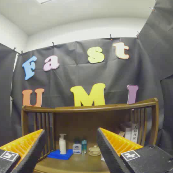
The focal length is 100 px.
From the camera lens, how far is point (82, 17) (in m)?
1.98

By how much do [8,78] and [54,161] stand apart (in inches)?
49.35

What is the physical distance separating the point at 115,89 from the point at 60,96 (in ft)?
1.82

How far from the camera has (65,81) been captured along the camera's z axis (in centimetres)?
107.2

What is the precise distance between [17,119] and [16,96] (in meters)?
0.34

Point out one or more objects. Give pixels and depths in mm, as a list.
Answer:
- countertop (77, 163): 429 mm
- saucer (94, 150): 522 mm

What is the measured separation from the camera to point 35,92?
1.09 meters

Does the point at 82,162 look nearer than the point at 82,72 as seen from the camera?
Yes

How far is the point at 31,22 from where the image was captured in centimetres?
194.8

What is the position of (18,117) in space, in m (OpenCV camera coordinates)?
(-0.831, 0.442, 1.008)

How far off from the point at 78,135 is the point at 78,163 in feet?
0.76

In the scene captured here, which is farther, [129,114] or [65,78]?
[65,78]

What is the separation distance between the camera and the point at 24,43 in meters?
2.23

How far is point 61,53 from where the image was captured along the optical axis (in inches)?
47.50

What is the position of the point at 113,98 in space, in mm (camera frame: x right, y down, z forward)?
(267, 126, 967)

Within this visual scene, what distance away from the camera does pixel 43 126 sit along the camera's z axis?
532 millimetres

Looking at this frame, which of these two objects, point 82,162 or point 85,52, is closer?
point 82,162

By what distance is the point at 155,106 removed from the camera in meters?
0.30
